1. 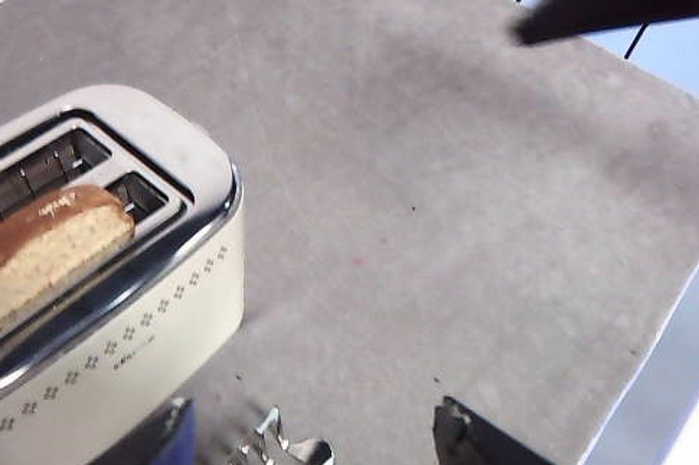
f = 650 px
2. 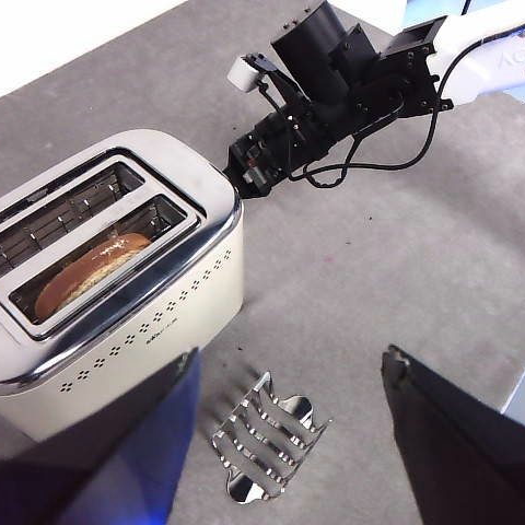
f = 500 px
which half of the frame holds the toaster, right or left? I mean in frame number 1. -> Left
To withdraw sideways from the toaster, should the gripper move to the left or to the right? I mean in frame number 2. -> Right
